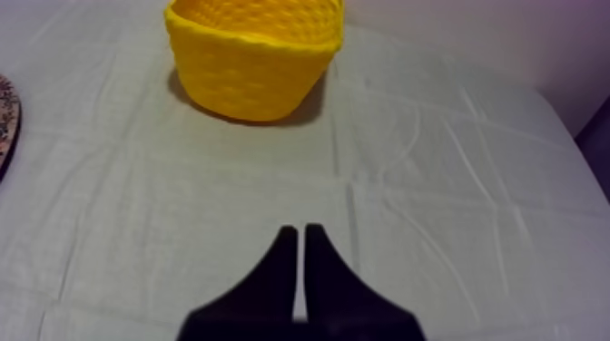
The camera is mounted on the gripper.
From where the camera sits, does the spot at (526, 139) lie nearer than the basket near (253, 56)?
No
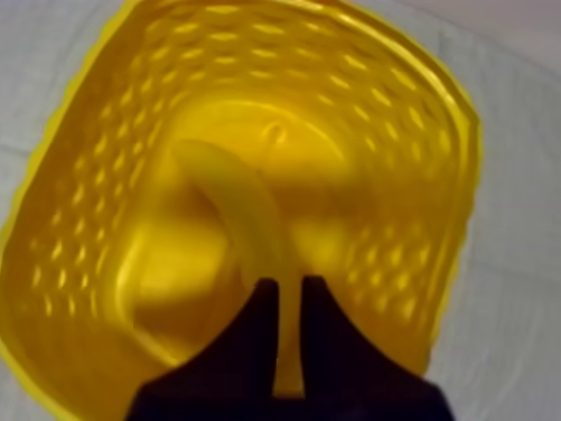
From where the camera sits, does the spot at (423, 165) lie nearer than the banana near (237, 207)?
Yes
